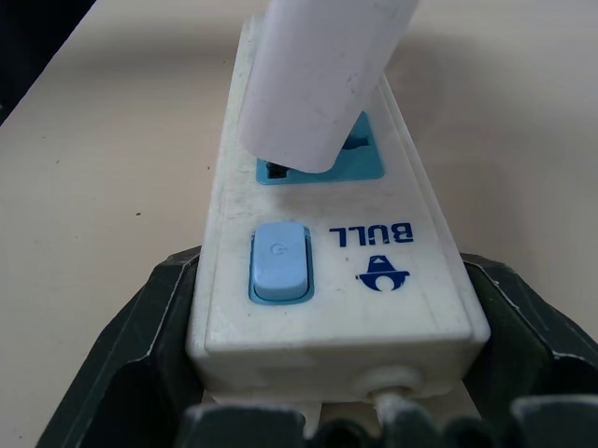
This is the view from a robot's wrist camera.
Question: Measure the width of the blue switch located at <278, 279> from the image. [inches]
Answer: 0.4

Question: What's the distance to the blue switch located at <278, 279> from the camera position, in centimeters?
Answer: 6.9

